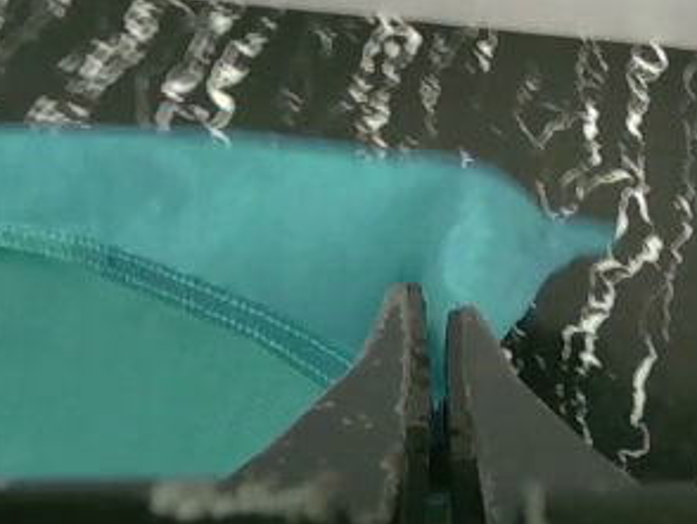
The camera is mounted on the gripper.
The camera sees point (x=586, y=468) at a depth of 8.2 centimeters.
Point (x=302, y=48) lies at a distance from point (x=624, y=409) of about 40.6 centimeters.
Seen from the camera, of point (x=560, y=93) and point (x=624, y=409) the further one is point (x=560, y=93).
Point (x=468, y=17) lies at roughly 76.7 centimeters from the camera.
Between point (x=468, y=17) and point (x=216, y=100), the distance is 22.3 centimeters.
